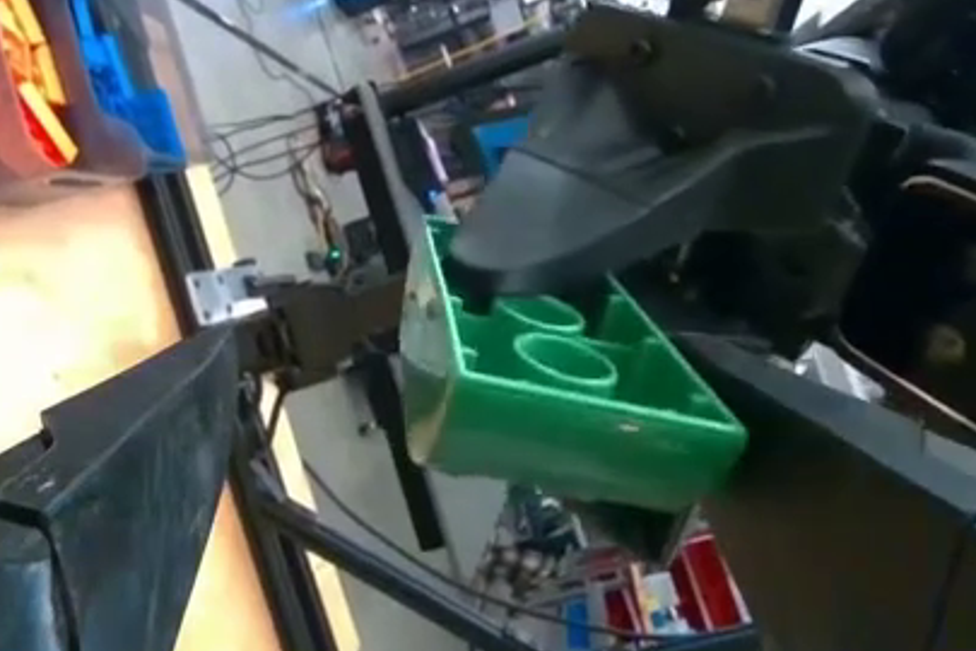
Prompt: Estimate the distance between the fingertips and the glossy green studded plastic brick at <565, 379>. [mm]
Response: 24 millimeters

